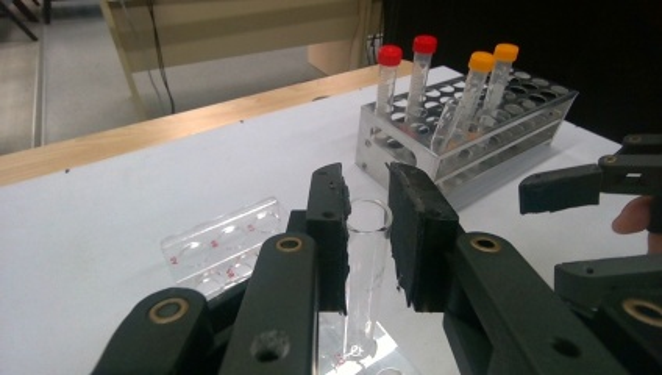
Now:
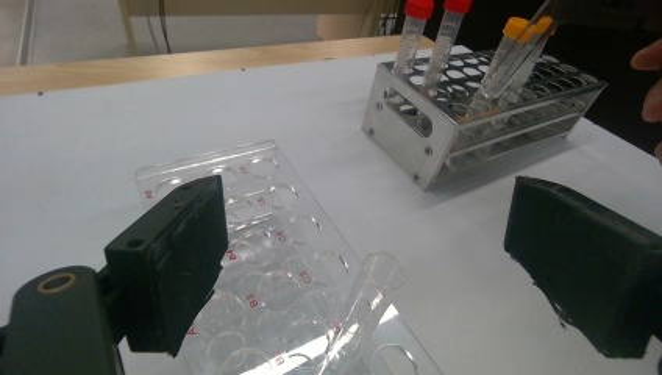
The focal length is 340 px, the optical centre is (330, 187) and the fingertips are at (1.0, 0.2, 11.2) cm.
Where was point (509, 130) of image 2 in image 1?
[492, 149]
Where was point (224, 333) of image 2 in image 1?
out of view
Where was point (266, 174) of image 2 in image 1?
[270, 228]
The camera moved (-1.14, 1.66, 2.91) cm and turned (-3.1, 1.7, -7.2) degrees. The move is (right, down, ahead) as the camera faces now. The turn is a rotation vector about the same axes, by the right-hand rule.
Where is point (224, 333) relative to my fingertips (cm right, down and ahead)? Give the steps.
Match in image 1: out of view, so can't triangulate
Depth by eye ≈ 12.6 cm
Right of the camera = (x − centre x) × depth / focal length = (224 − 330) × 12.6 / 340 = -3.9 cm
Down from the camera = (y − centre y) × depth / focal length = (333 − 187) × 12.6 / 340 = 5.4 cm
From the fingertips = (right, down, depth) − fingertips = (-3.9, 5.4, 12.6) − (1.0, 0.2, 11.2) = (-4.9, 5.2, 1.4) cm
Between the fingers? no
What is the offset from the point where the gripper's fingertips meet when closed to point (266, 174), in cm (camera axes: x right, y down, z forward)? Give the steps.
Match in image 1: (270, 228)
Lens distortion: small
Corrected for the turn = (270, 228) rotated by (3.1, -1.7, 7.2) degrees = (256, 201)
Parallax in y = 201 − 174 = 27 px
Pixels from centre = 201 − 187 = 14 px
Depth = (focal length × move down − pixels from centre × move ahead) / parallax = (340 × 1.66 − 14 × 2.91) / 27 = (564.4 − 40.74) / 27 = 523.66 / 27 = 19.4 cm
Right of the camera = (x − centre x) × depth / focal length = (266 − 330) × 19.4 / 340 = -3.7 cm
Down from the camera = (y − centre y) × depth / focal length = (174 − 187) × 19.4 / 340 = -0.7 cm
From the fingertips = (right, down, depth) − fingertips = (-3.7, -0.7, 19.4) − (1.0, 0.2, 11.2) = (-4.7, -0.9, 8.2) cm
Between the fingers? no
